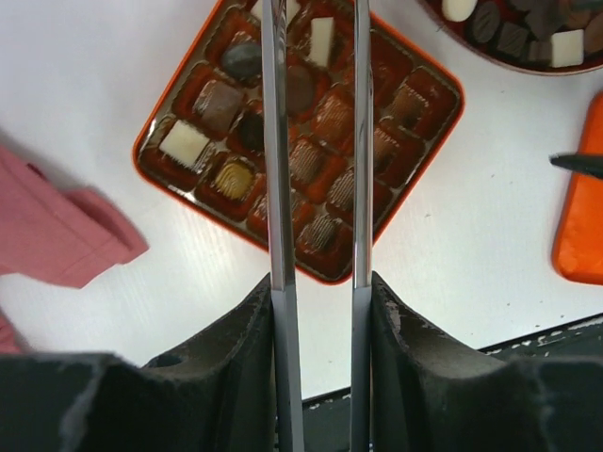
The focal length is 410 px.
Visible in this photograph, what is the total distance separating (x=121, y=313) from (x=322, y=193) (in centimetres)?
20.6

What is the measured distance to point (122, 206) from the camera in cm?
34.6

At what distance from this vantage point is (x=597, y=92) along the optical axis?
1.160 feet

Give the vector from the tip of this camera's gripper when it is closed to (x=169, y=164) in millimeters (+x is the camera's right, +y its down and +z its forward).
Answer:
(-102, -63, 148)

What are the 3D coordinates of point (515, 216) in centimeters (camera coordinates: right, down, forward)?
(20.4, -0.9, 37.4)

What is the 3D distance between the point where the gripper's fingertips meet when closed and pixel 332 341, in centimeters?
25.7

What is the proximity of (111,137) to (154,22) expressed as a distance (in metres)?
0.095

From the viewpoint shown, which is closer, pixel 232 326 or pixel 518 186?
pixel 232 326

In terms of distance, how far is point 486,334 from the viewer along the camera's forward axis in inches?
15.76

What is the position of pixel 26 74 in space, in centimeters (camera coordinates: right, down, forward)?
(-20.7, -11.4, 31.9)

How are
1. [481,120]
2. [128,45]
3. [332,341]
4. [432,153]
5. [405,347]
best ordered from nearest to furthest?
[405,347] → [432,153] → [128,45] → [481,120] → [332,341]

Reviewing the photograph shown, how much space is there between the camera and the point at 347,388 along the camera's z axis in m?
0.401

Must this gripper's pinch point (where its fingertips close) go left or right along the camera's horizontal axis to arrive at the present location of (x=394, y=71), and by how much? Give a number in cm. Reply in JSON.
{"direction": "right", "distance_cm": 6.3}

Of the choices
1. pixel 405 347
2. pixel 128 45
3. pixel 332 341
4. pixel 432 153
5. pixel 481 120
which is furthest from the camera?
pixel 332 341

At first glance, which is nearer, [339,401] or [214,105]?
[214,105]

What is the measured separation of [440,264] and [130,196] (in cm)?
28.1

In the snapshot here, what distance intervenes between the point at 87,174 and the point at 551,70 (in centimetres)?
39.1

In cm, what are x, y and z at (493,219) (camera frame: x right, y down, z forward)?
(18.1, -0.6, 37.3)

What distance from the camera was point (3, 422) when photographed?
1.30 inches

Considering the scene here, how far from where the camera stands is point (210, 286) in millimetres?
367

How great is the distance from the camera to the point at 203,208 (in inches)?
11.87

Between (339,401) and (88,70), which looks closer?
(88,70)

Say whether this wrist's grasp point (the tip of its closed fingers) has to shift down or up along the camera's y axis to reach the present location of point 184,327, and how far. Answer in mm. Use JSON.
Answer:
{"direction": "down", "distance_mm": 72}

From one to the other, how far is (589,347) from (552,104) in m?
0.260

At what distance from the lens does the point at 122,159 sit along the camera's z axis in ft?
1.108

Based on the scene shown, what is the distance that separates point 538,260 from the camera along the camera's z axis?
1.267ft

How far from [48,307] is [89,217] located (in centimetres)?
9.4
